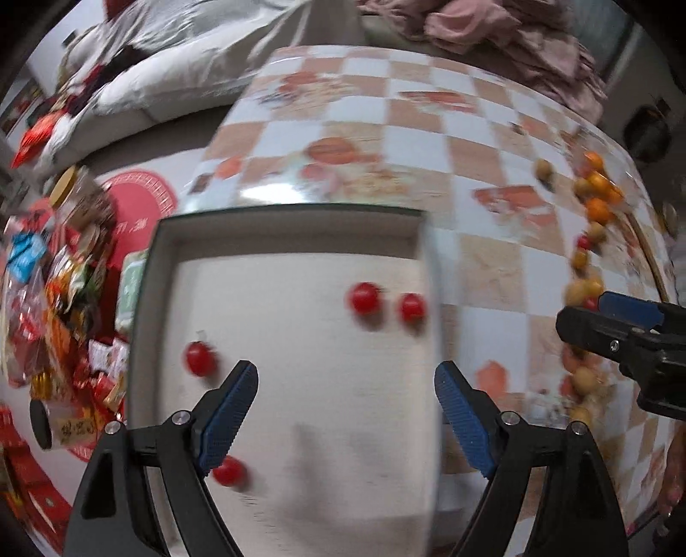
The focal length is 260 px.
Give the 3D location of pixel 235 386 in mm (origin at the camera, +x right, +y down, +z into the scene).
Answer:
(-42, 36, 91)

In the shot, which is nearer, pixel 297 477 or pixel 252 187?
pixel 297 477

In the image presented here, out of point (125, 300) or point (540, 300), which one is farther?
point (125, 300)

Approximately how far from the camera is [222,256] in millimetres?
195

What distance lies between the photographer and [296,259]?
7.61 inches

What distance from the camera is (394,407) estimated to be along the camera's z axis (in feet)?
0.533

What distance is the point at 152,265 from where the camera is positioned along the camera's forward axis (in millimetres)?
165

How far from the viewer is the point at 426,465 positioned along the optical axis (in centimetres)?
14.2

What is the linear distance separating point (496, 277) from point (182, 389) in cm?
26.2

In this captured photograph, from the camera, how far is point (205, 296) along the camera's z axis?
185mm

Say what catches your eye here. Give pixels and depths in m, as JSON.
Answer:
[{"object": "tray", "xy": [296, 229], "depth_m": 0.192}]

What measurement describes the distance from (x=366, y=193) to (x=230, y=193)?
4.90 inches

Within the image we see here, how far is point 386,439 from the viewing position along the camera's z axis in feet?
0.510

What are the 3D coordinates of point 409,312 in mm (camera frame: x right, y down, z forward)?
(42, 13, 168)

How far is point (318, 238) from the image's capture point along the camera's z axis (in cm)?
19.7

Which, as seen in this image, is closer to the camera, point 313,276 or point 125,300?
point 313,276

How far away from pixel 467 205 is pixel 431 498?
0.230m

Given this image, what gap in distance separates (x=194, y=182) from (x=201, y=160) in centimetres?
3.3
